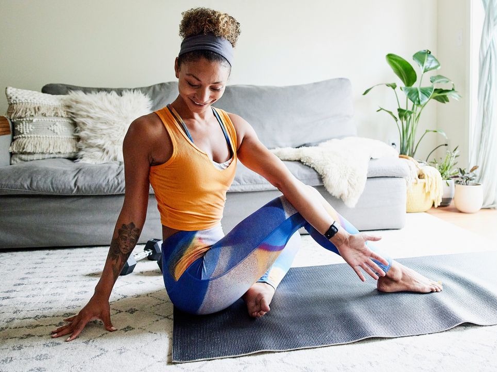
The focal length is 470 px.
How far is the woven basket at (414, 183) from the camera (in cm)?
317.2
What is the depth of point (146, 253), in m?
2.240
